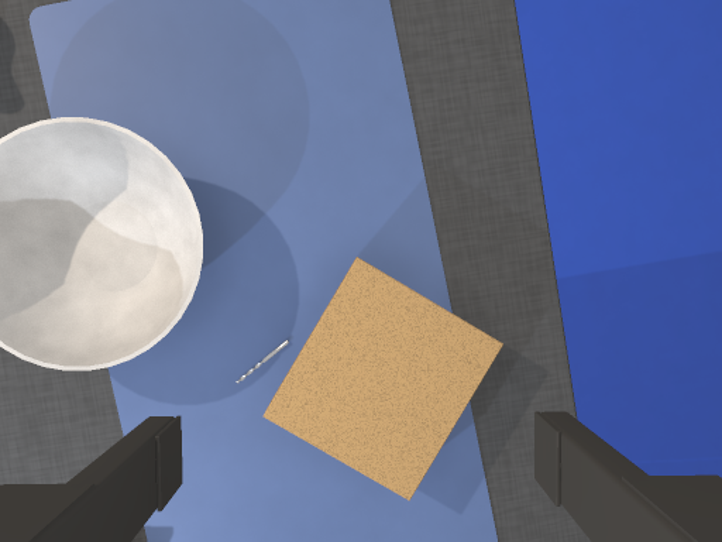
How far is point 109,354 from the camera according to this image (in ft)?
1.09

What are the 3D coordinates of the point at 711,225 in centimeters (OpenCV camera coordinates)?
(88.6, -11.6, 120.7)

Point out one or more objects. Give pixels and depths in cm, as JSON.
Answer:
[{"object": "box", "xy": [382, 378], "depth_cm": 34.2}, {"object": "bowl", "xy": [92, 244], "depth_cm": 36.8}]

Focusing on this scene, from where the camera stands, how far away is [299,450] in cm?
38.2

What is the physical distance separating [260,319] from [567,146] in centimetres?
106.7

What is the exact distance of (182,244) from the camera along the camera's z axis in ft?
1.18

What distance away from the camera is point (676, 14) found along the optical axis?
3.898 ft

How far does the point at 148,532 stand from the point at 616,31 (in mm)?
1392

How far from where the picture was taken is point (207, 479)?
0.38 m

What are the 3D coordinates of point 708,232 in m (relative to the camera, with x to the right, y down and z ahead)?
(0.879, -0.098, 1.208)

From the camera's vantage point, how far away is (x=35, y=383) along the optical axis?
0.38 metres

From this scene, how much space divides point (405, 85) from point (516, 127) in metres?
0.10

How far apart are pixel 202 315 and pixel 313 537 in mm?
199

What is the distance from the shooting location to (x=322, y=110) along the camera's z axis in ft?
1.23

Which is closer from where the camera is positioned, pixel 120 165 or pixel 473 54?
pixel 120 165

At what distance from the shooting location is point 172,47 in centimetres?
36.9

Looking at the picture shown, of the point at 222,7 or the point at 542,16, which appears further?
the point at 542,16

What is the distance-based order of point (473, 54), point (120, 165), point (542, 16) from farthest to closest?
point (542, 16)
point (473, 54)
point (120, 165)
